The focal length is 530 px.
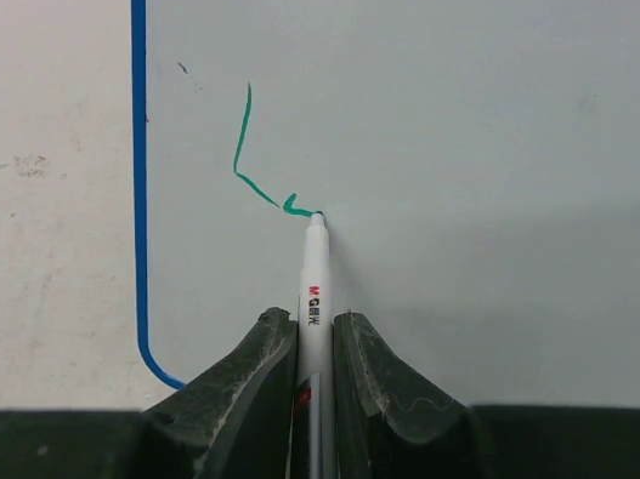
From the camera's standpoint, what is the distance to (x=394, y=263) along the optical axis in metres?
0.183

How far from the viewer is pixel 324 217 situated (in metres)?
0.185

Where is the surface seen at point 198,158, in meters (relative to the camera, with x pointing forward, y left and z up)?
(0.196, 0.045, 0.030)

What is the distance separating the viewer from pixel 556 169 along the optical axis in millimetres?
151

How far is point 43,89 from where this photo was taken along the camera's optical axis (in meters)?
0.385

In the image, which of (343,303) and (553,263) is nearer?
(553,263)

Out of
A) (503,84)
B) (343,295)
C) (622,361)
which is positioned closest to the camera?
(503,84)

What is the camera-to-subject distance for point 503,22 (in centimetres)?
14.1

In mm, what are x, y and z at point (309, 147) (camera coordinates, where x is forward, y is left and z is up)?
(177, 4, 31)

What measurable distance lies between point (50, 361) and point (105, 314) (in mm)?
38

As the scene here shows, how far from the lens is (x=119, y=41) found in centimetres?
40.4

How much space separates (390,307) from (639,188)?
0.087 metres

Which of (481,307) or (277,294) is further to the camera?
(277,294)

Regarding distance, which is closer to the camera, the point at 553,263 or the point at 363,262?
the point at 553,263

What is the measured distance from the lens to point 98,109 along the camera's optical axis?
373mm

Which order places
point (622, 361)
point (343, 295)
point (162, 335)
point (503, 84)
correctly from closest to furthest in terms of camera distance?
point (503, 84) → point (622, 361) → point (343, 295) → point (162, 335)

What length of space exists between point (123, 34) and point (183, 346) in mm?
278

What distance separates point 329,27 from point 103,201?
0.229 meters

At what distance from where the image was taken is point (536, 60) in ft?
0.463

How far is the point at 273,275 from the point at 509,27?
11.7 cm

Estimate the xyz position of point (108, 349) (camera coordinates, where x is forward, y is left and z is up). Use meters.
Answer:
(0.289, 0.116, -0.061)

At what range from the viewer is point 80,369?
284 mm

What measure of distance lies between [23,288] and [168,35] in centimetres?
20.5
